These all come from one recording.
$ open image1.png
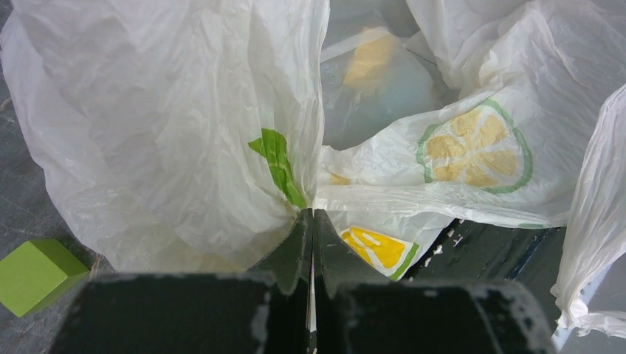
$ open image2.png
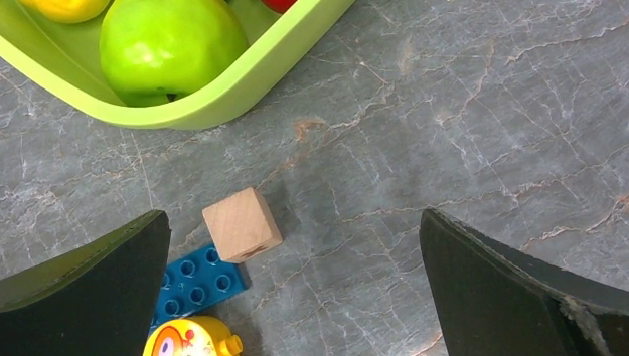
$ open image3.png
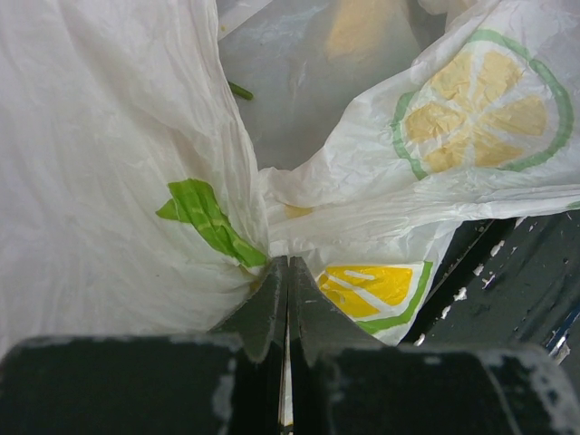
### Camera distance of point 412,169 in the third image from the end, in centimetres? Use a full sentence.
The depth of point 412,169 in the third image from the end is 17.0 centimetres.

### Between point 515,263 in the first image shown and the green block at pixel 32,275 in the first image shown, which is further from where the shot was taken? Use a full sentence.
Between the green block at pixel 32,275 in the first image shown and point 515,263 in the first image shown, the object deeper in the scene is point 515,263 in the first image shown.

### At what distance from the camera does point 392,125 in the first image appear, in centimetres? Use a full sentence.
The camera is separated from point 392,125 in the first image by 17.2 centimetres.

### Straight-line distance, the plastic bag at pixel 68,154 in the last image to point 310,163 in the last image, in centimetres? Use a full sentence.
Point 310,163 in the last image lies at a distance from the plastic bag at pixel 68,154 in the last image of about 9.1 centimetres.

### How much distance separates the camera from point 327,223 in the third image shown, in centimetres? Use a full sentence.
The camera's distance to point 327,223 in the third image shown comes out to 14.3 centimetres.

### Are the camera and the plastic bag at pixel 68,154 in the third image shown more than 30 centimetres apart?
No

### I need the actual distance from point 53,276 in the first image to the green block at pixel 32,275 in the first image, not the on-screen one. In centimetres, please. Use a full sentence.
Measured in 3D, the distance from point 53,276 in the first image to the green block at pixel 32,275 in the first image is 0.8 centimetres.

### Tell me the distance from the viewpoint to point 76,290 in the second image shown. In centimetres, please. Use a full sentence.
The estimated depth of point 76,290 in the second image shown from the camera is 8.6 centimetres.

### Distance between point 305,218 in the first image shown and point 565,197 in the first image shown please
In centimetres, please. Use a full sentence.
Point 305,218 in the first image shown and point 565,197 in the first image shown sit about 12.9 centimetres from each other.

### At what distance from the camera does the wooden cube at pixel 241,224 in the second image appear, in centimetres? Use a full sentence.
By my estimate, the wooden cube at pixel 241,224 in the second image is 22.6 centimetres from the camera.

